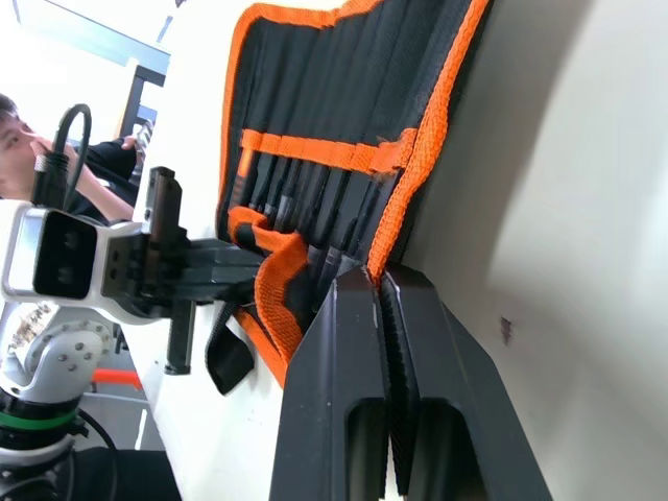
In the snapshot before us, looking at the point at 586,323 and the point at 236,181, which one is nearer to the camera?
the point at 586,323

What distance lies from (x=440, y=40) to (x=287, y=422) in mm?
105

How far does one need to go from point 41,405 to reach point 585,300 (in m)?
0.351

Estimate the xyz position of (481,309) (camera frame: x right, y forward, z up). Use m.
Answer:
(0.038, 0.103, -0.016)

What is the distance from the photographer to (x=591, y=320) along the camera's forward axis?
0.084 metres

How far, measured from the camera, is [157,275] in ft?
0.734

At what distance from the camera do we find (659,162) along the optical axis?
8.0 centimetres

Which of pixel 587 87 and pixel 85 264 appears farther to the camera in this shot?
pixel 85 264

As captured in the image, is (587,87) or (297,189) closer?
(587,87)

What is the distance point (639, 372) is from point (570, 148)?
50 millimetres

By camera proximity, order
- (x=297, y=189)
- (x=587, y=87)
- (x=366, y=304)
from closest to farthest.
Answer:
(x=366, y=304)
(x=587, y=87)
(x=297, y=189)

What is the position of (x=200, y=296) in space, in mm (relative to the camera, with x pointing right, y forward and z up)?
(-71, 218, -26)

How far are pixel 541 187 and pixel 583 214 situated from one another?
0.012 meters

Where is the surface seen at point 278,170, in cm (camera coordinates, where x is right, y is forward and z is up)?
(-2.7, 19.7, 3.7)

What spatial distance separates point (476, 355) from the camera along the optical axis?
0.066 meters

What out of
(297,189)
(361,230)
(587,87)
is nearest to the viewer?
(587,87)

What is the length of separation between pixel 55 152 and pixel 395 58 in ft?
0.585

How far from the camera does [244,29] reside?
0.218 m

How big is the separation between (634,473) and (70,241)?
8.73 inches

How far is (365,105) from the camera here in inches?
5.43

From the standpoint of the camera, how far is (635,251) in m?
0.080

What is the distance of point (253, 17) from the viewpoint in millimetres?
214

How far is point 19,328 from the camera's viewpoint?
27.0cm
